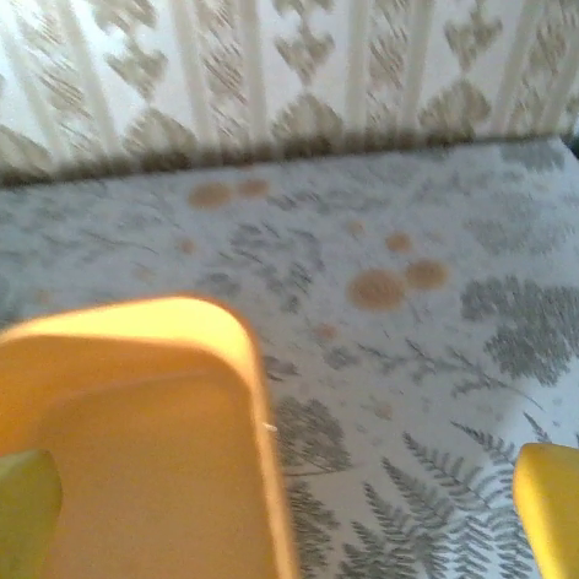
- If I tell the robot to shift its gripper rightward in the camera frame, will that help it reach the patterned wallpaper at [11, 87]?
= no
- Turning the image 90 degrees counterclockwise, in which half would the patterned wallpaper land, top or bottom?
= bottom
